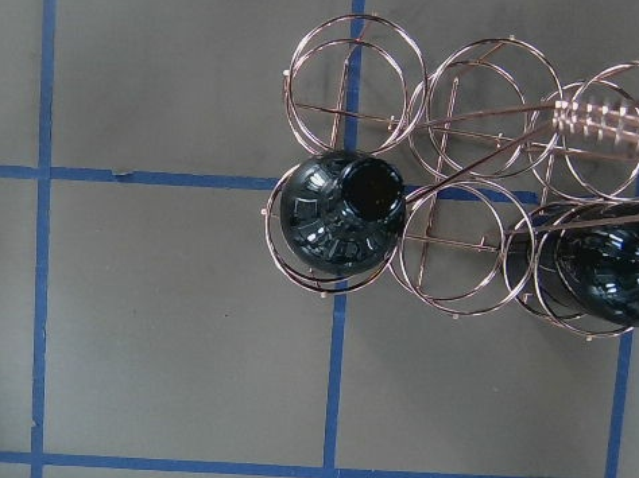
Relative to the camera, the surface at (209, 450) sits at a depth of 0.511 meters.
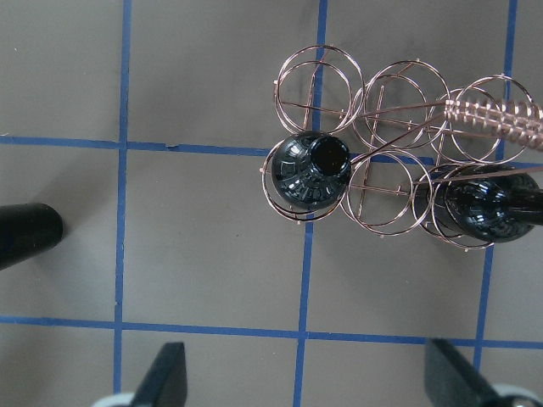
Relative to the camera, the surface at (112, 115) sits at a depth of 0.495 meters.
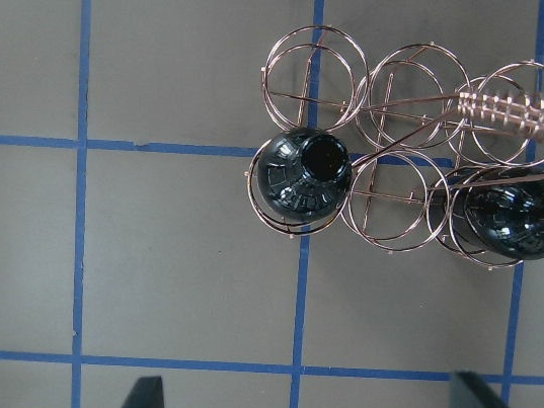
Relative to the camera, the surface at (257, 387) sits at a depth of 0.523 meters.
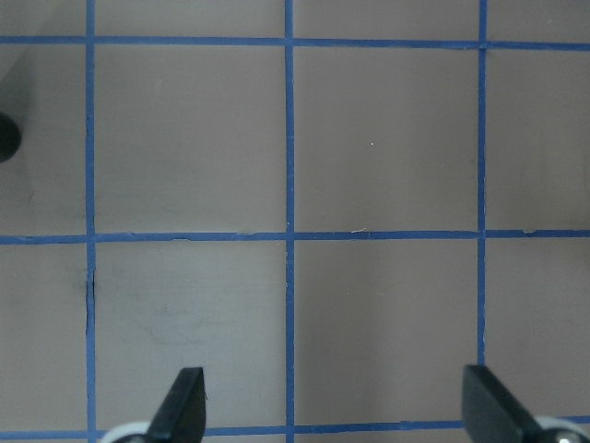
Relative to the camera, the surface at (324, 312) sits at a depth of 0.528 meters.
